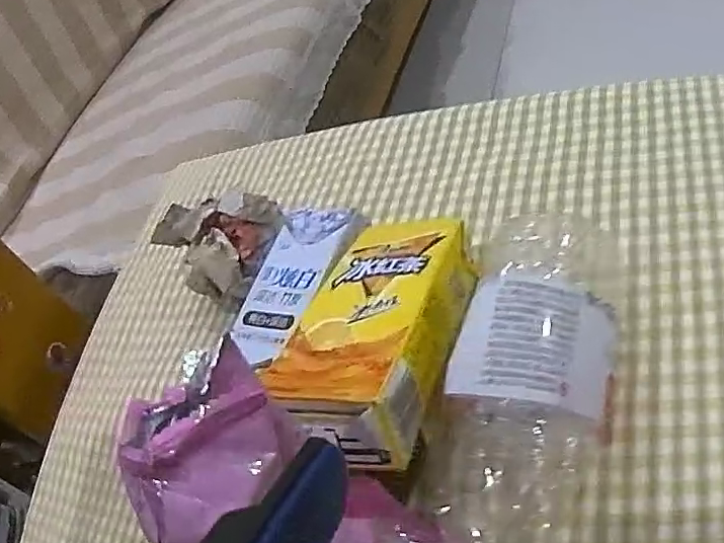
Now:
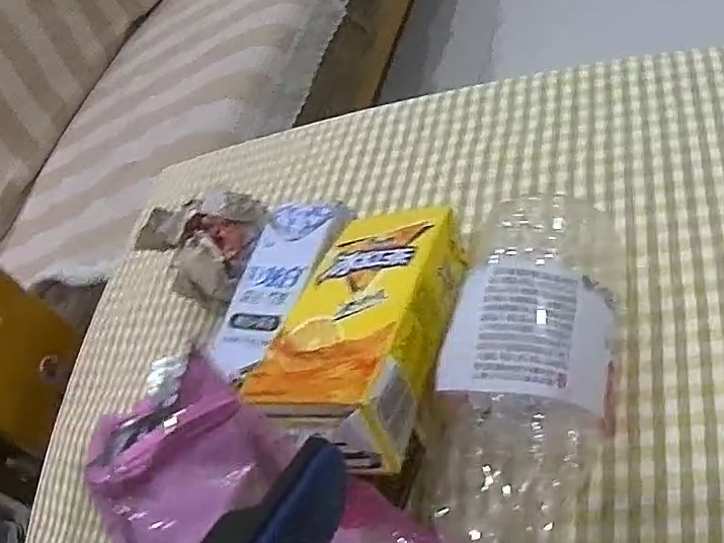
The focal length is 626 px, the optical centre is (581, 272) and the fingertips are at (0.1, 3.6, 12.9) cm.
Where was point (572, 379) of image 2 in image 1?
[574, 388]
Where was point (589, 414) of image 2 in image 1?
[589, 422]
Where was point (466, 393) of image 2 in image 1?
[473, 397]
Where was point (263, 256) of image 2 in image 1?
[279, 257]
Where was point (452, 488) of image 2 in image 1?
[454, 487]
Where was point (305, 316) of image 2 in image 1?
[319, 317]
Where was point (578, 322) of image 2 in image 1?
[581, 335]
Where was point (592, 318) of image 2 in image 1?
[594, 332]
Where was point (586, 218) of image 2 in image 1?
[592, 236]
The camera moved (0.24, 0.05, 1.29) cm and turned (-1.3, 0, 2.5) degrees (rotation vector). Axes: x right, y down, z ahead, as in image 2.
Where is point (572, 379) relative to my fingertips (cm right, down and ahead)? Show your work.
In image 1: (574, 388)
Lens distortion: small
With the camera's turn undone = (574, 388) rotated by (1.3, 0, -2.5) degrees = (579, 374)
Parallax in x = 579 - 572 = 7 px, too small to triangulate
Depth ≈ 21.3 cm
Right of the camera = (x - centre x) × depth / focal length = (572 - 581) × 21.3 / 626 = -0.3 cm
Down from the camera = (y - centre y) × depth / focal length = (379 - 272) × 21.3 / 626 = 3.6 cm
From the fingertips = (right, down, depth) - fingertips = (-0.3, 3.6, 21.3) - (0.1, 3.6, 12.9) = (-0.4, 0.0, 8.4) cm
Would the fingertips close on that exact spot? no
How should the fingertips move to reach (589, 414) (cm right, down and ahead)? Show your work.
In image 1: (589, 422)
Lens distortion: small
With the camera's turn undone = (589, 422) rotated by (1.3, 0, -2.5) degrees = (595, 407)
Parallax in y = 407 - 414 = -7 px, too small to triangulate
Depth ≈ 21.6 cm
Right of the camera = (x - centre x) × depth / focal length = (589 - 581) × 21.6 / 626 = 0.3 cm
Down from the camera = (y - centre y) × depth / focal length = (414 - 272) × 21.6 / 626 = 4.9 cm
From the fingertips = (right, down, depth) - fingertips = (0.3, 4.9, 21.6) - (0.1, 3.6, 12.9) = (0.2, 1.3, 8.7) cm
Would the fingertips close on that exact spot? no
